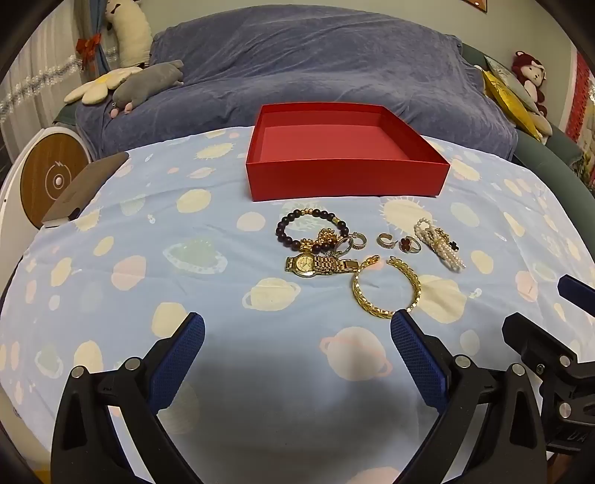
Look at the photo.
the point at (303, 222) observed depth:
23.1 cm
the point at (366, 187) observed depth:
24.7 cm
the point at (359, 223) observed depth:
23.0 cm
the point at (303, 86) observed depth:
69.6 cm
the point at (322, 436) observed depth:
10.9 cm
